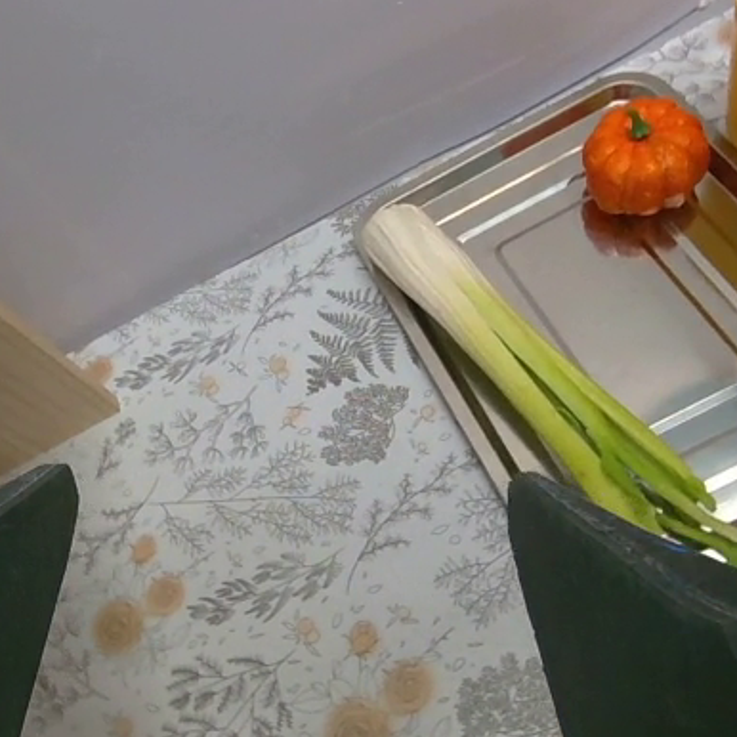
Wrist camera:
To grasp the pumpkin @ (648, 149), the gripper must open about 7.8 centimetres.
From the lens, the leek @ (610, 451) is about 43.5 centimetres away.
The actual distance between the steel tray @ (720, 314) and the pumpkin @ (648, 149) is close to 11.7 centimetres.
